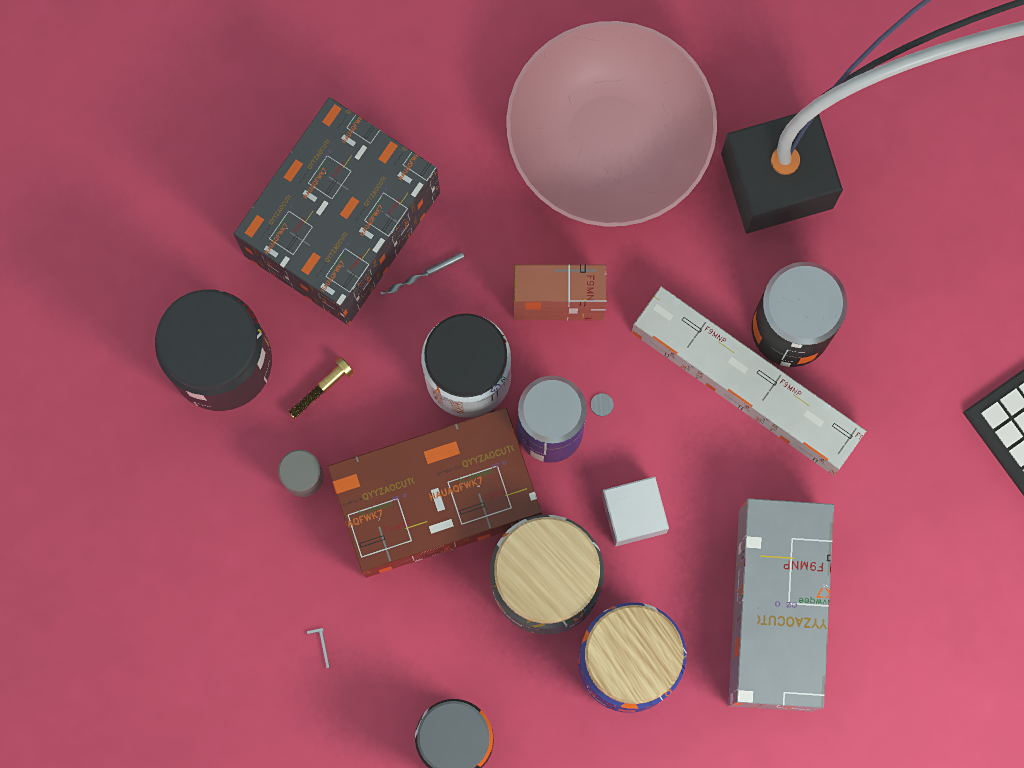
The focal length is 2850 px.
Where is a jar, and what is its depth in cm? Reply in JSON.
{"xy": [631, 657], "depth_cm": 218.2}
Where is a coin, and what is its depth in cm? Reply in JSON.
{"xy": [602, 404], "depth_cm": 233.3}
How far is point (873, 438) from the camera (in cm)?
233.0
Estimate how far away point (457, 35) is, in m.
2.381
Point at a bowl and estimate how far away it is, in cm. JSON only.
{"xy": [611, 123], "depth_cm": 236.6}
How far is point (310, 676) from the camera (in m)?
2.303
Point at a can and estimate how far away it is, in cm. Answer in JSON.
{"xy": [551, 418], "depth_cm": 219.9}
